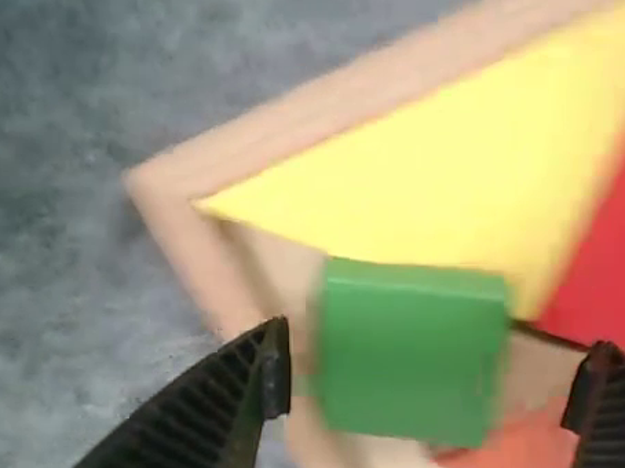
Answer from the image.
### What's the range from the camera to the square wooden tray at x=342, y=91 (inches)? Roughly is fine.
Along the camera's viewing axis, the square wooden tray at x=342, y=91 is 4 in out.

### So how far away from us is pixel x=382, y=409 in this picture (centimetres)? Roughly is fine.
The depth of pixel x=382, y=409 is 13 cm.

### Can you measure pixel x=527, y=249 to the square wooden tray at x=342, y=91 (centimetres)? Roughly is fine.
From pixel x=527, y=249 to the square wooden tray at x=342, y=91 it is 5 cm.

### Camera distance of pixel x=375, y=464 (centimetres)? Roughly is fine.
The distance between the lens and pixel x=375, y=464 is 15 cm.

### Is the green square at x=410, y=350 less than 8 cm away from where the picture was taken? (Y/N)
N

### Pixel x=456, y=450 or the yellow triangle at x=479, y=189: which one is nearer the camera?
Of pixel x=456, y=450 and the yellow triangle at x=479, y=189, the camera is closer to the yellow triangle at x=479, y=189.

